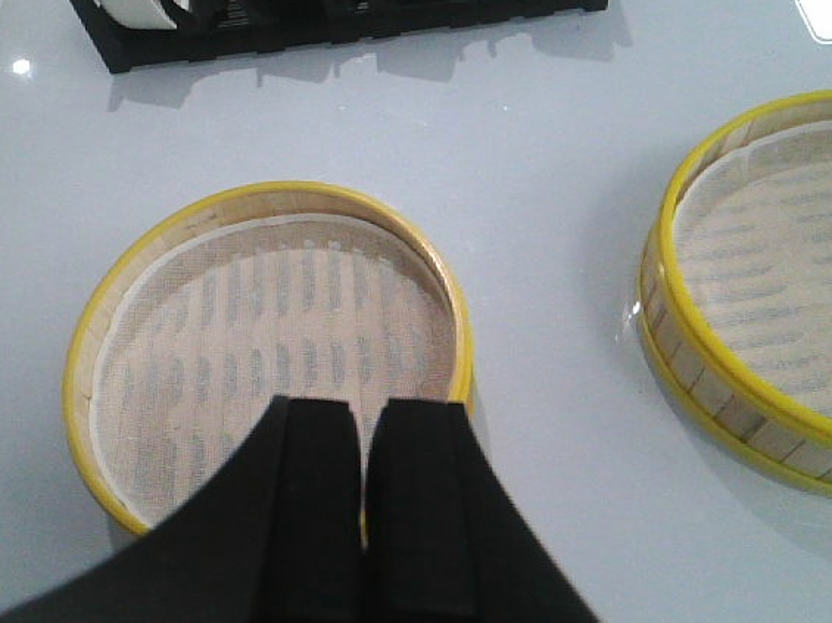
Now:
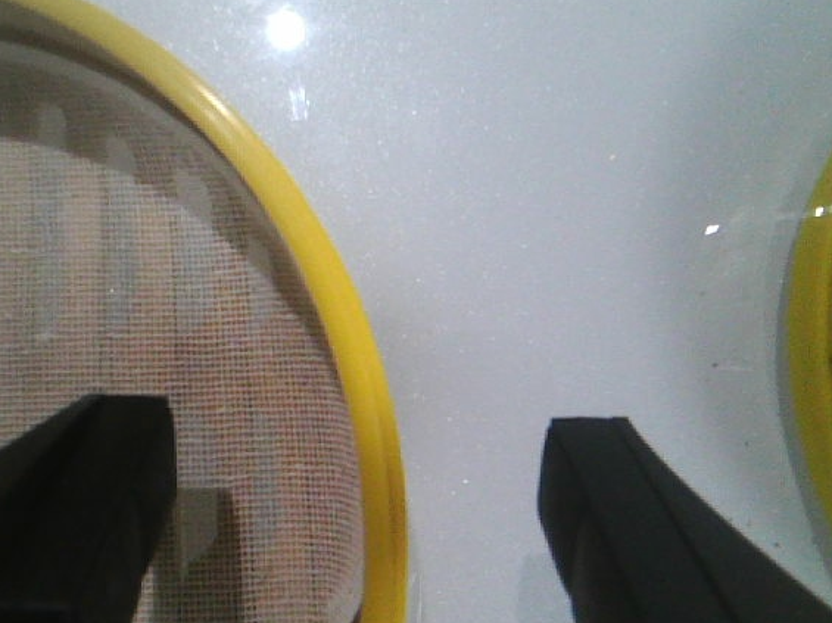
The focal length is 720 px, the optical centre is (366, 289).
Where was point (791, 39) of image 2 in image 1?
[622, 203]
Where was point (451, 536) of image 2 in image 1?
[495, 399]
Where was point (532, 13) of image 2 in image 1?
[511, 204]
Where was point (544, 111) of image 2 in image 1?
[519, 238]
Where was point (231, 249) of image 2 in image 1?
[399, 278]
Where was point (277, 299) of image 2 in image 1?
[417, 291]
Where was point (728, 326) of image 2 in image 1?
[607, 311]
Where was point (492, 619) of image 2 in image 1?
[516, 430]
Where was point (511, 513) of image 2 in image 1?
[520, 388]
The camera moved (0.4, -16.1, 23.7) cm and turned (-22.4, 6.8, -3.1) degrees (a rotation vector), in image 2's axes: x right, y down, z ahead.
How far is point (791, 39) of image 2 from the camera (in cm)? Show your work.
In image 1: (622, 203)
Lens distortion: small
Without the rotation = (622, 203) rotated by (22.4, -6.8, 3.1) degrees = (567, -90)
Parallax in x = 567 - 791 = -224 px
Pixels from centre = 567 - 366 = 201 px
Depth = (focal length * move right - pixels from centre * move ahead) / parallax = (720 * 0.4 - 201 * 23.7) / (-224) = (288 - 4763.7) / (-224) = -4475.7 / (-224) = 20.0 cm
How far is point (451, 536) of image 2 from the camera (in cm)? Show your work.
In image 1: (495, 399)
Lens distortion: small
Without the rotation = (495, 399) rotated by (22.4, -6.8, 3.1) degrees = (410, 118)
Parallax in y = 118 - 536 = -418 px
Pixels from centre = 118 - 289 = -171 px
Depth = (focal length * move down - pixels from centre * move ahead) / parallax = (720 * (-16.1) - (-171) * 23.7) / (-418) = (-11592 - (-4052.7)) / (-418) = -7539.3 / (-418) = 18.0 cm
